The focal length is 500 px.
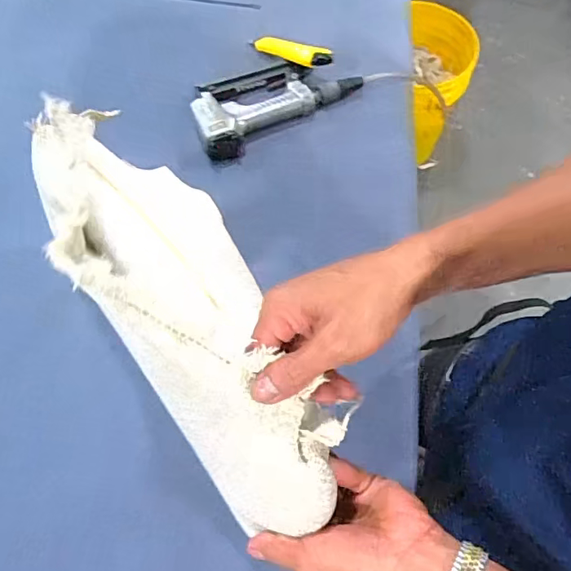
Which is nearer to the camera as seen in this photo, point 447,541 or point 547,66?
point 447,541

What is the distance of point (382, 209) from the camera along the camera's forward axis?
738 mm

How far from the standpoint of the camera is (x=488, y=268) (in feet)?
1.025

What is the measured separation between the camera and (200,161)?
69.3 centimetres

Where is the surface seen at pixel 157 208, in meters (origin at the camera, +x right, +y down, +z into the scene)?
(-0.121, -0.073, 0.471)

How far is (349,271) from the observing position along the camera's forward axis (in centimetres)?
29.8

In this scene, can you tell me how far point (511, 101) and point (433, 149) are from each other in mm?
343

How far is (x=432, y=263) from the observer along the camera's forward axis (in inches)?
11.61

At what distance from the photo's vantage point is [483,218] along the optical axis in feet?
1.008

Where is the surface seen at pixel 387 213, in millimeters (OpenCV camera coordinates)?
(150, -106, 736)

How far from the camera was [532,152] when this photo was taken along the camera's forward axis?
1.620m

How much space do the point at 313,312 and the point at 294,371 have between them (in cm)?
3.6

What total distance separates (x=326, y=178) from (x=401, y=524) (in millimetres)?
516

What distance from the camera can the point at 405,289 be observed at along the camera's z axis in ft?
0.955

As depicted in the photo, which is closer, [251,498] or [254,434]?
[254,434]

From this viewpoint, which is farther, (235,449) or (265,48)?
(265,48)

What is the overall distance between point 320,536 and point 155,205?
316 mm

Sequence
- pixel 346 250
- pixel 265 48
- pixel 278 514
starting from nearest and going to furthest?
pixel 278 514 → pixel 346 250 → pixel 265 48

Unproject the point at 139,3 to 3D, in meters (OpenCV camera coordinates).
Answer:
(-0.256, -0.492, 0.871)

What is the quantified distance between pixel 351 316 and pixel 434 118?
1.212 m

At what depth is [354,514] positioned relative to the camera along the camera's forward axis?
36.5 cm

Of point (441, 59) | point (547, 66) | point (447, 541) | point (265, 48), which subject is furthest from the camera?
point (547, 66)

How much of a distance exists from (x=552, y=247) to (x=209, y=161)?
494mm
